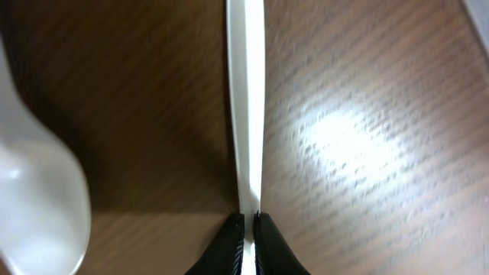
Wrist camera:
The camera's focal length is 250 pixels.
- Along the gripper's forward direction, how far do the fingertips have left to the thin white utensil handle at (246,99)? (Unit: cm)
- About 1.0 cm
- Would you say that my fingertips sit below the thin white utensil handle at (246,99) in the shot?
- Yep
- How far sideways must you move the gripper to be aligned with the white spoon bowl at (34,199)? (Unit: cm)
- 7.0 cm left
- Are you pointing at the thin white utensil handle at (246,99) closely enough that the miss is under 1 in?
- Nope
